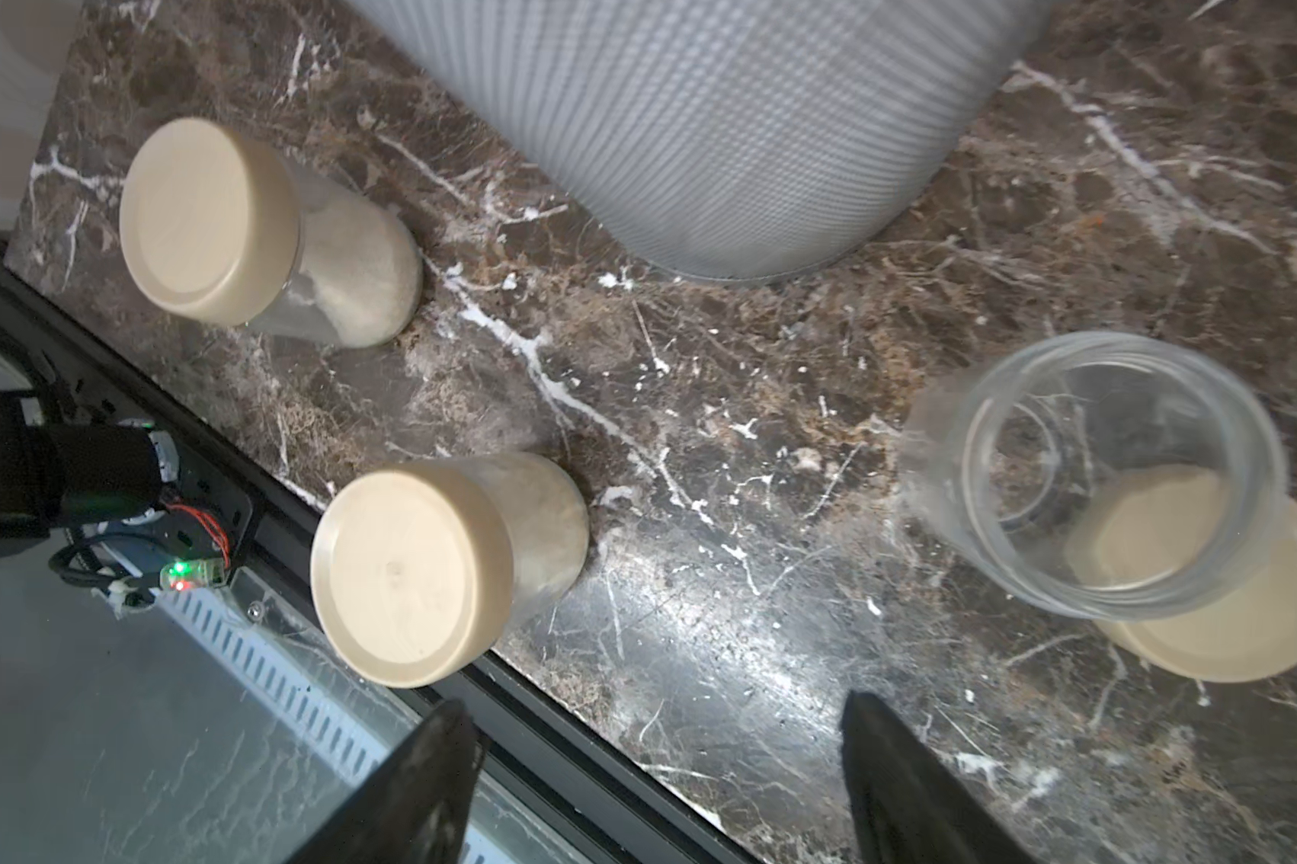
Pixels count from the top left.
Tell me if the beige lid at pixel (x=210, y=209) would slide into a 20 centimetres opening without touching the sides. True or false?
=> True.
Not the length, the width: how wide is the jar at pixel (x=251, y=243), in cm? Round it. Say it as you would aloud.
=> Seven centimetres.
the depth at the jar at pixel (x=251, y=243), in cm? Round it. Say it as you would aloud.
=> Twenty-two centimetres.
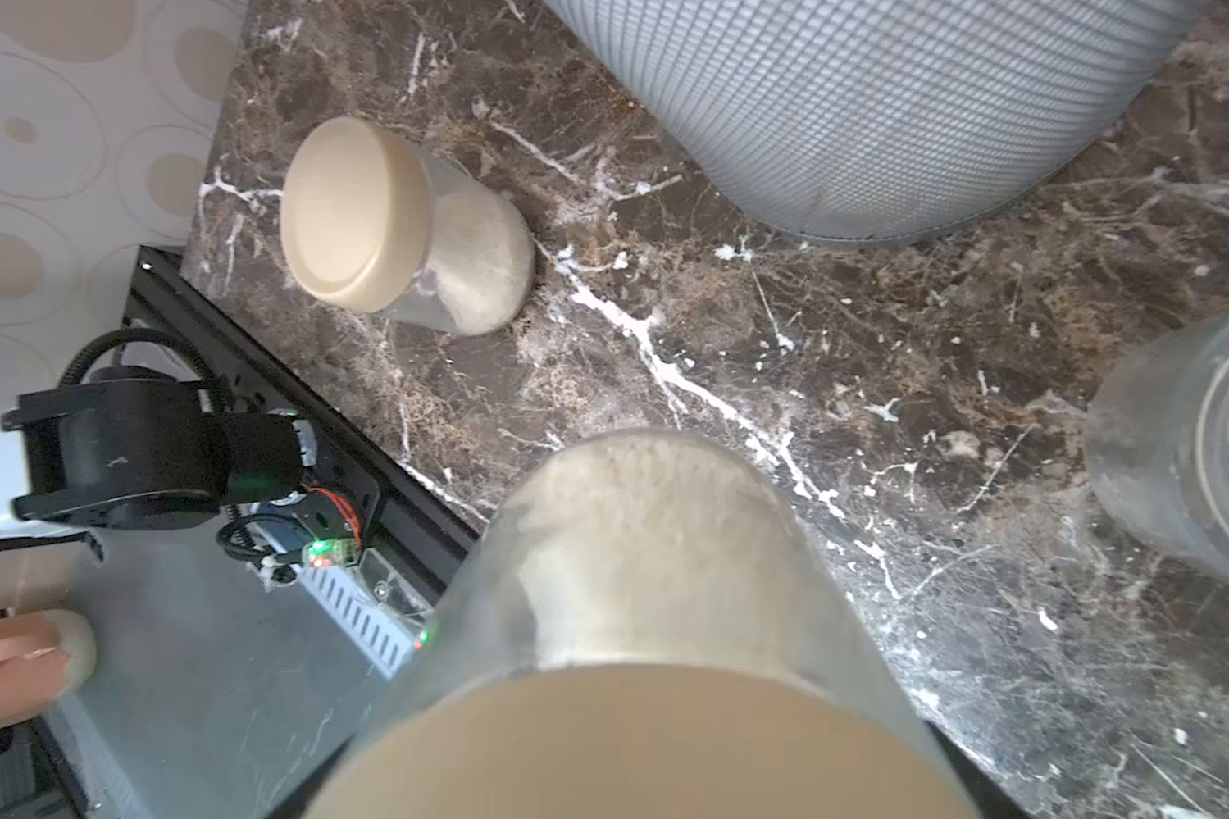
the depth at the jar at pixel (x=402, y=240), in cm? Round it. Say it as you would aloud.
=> Twenty-five centimetres.
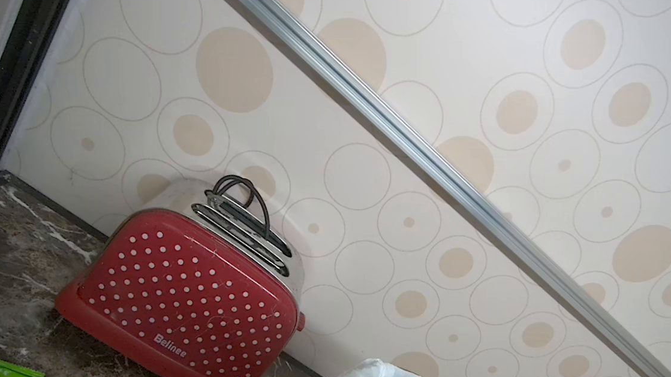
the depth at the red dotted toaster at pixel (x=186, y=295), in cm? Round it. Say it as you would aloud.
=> Forty-nine centimetres.
